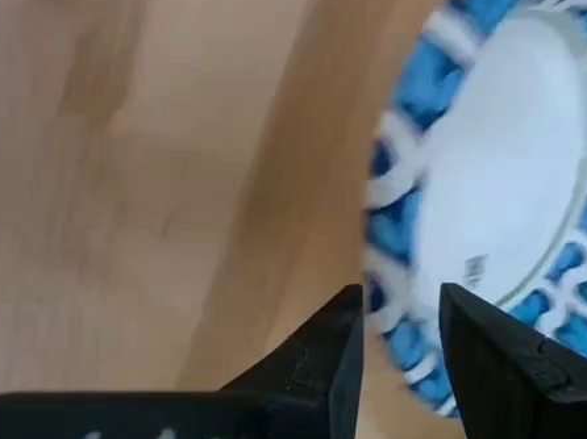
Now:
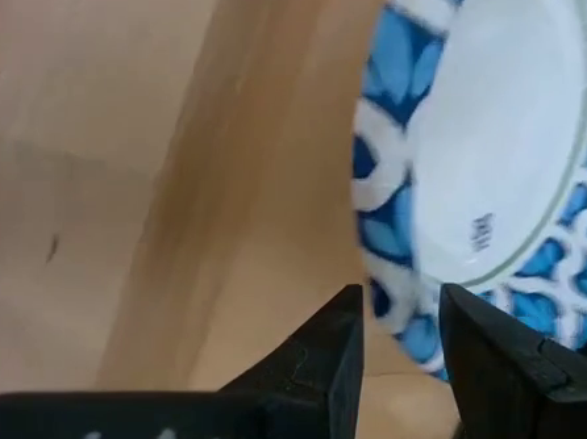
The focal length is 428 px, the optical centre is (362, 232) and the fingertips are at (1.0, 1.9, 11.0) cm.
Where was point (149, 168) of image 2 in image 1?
[242, 159]
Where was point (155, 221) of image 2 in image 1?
[242, 210]
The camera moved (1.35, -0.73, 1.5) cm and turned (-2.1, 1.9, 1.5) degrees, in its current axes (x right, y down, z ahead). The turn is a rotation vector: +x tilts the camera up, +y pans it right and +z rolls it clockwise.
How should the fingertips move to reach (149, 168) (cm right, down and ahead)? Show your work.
Match in image 1: (242, 159)
Lens distortion: small
Corrected for the turn = (242, 159) rotated by (2.1, -1.9, -1.5) degrees = (224, 145)
Shift in x = 224 - 149 = 75 px
Pixels from centre = 224 - 362 = -138 px
Depth = (focal length * move right - pixels from centre * move ahead) / shift = (428 * 1.35 - (-138) * 1.5) / 75 = (577.8 - (-207)) / 75 = 784.8 / 75 = 10.5 cm
Right of the camera = (x - centre x) * depth / focal length = (149 - 362) * 10.5 / 428 = -5.2 cm
Down from the camera = (y - centre y) * depth / focal length = (168 - 232) * 10.5 / 428 = -1.6 cm
From the fingertips = (right, down, depth) - fingertips = (-5.2, -1.6, 10.5) - (1.0, 1.9, 11.0) = (-6.2, -3.5, -0.5) cm
Between the fingers? no
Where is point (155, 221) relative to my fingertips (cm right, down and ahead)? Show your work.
Match in image 1: (242, 210)
Lens distortion: small
Corrected for the turn = (242, 210) rotated by (2.1, -1.9, -1.5) degrees = (225, 197)
Shift in x = 225 - 155 = 70 px
Pixels from centre = 225 - 362 = -137 px
Depth = (focal length * move right - pixels from centre * move ahead) / shift = (428 * 1.35 - (-137) * 1.5) / 70 = (577.8 - (-205.5)) / 70 = 783.3 / 70 = 11.2 cm
Right of the camera = (x - centre x) * depth / focal length = (155 - 362) * 11.2 / 428 = -5.4 cm
Down from the camera = (y - centre y) * depth / focal length = (221 - 232) * 11.2 / 428 = -0.3 cm
From the fingertips = (right, down, depth) - fingertips = (-5.4, -0.3, 11.2) - (1.0, 1.9, 11.0) = (-6.4, -2.2, 0.2) cm
Between the fingers? no
